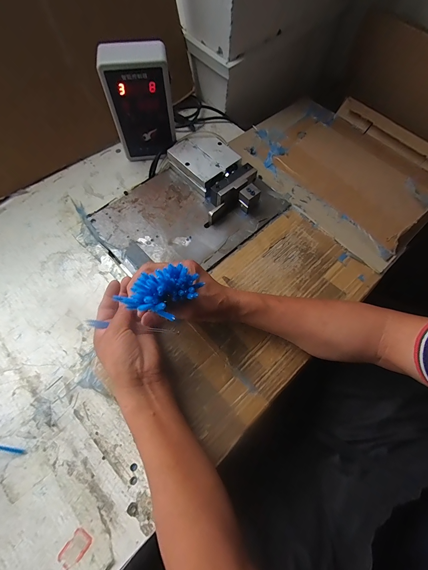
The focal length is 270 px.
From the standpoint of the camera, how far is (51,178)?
0.55 metres

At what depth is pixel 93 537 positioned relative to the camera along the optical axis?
1.049ft

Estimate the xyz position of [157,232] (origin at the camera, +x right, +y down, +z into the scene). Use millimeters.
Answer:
(-102, -95, 488)

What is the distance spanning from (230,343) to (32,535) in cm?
33.2

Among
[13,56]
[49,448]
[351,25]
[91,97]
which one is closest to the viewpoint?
[49,448]

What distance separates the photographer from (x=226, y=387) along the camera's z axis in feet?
1.28

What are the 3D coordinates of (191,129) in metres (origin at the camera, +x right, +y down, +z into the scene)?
(-0.052, -0.356, 0.615)

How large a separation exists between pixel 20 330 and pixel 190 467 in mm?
329

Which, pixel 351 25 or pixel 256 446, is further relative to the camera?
pixel 351 25

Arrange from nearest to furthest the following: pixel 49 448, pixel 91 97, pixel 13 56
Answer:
pixel 49 448
pixel 13 56
pixel 91 97

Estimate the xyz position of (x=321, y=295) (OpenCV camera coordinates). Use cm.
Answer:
(17.9, 1.7, 44.8)

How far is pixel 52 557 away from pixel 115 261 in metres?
0.39

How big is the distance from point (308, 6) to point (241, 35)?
366 millimetres

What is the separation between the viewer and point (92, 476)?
343 mm

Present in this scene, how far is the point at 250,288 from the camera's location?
1.478ft

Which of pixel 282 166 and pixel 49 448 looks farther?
pixel 282 166

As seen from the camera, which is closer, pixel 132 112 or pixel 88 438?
pixel 88 438

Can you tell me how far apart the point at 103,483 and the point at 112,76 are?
590mm

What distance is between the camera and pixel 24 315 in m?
0.43

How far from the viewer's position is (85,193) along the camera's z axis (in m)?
0.54

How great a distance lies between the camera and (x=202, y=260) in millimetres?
466

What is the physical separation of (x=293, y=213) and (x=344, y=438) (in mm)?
407

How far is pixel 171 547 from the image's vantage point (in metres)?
0.28
